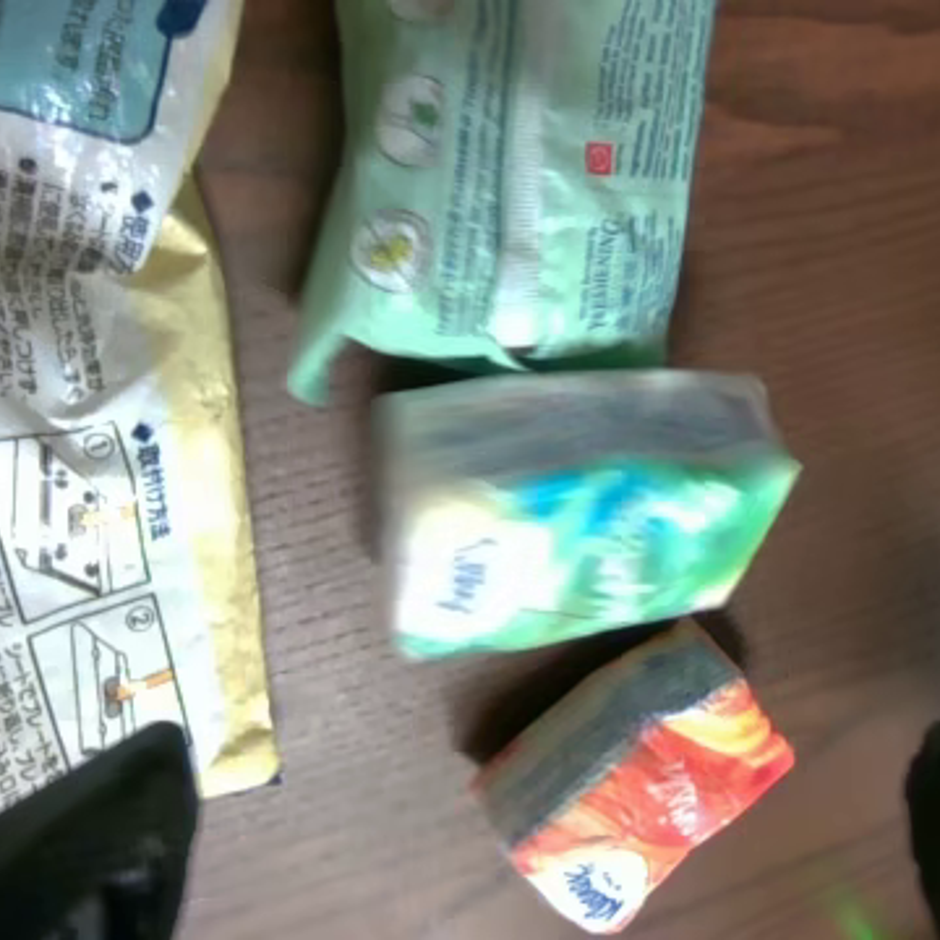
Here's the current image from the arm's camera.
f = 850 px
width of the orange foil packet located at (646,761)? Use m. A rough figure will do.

roughly 0.05 m

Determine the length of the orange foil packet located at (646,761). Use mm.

67 mm.

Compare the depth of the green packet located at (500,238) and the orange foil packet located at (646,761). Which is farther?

The orange foil packet is deeper.

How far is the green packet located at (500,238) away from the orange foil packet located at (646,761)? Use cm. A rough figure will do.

Roughly 13 cm in a straight line.

